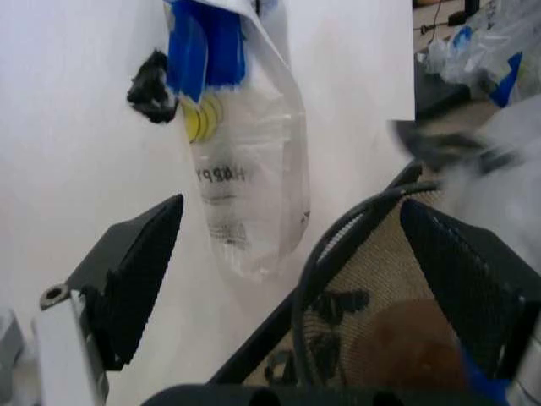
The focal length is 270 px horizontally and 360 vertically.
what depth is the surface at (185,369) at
421 millimetres

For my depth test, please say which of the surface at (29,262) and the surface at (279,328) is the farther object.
the surface at (279,328)

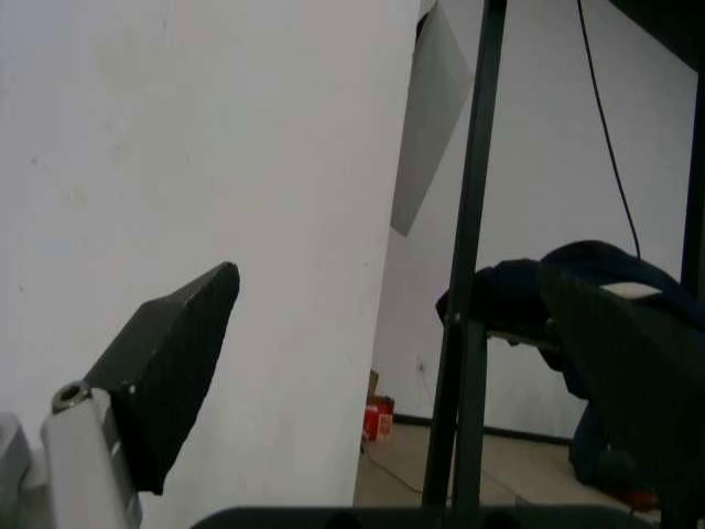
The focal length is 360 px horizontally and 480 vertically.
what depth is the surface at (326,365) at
251 millimetres

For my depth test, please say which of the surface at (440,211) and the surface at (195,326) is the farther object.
the surface at (440,211)

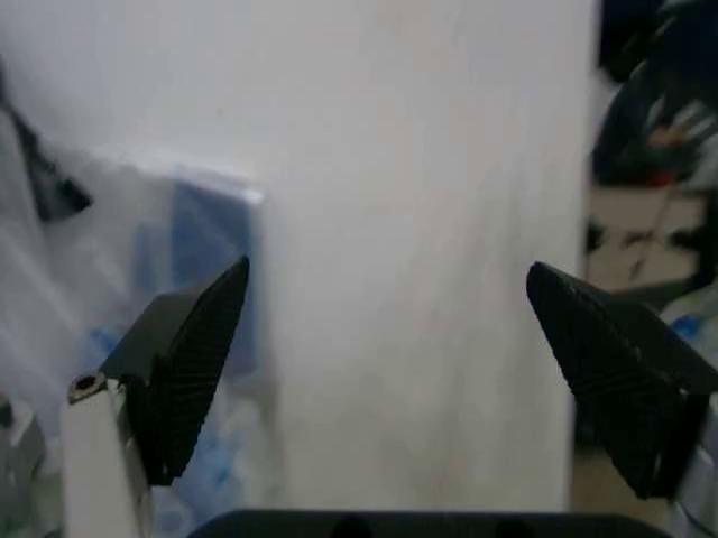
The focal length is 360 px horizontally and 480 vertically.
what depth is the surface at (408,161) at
313 millimetres

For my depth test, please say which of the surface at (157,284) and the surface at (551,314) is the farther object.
the surface at (157,284)

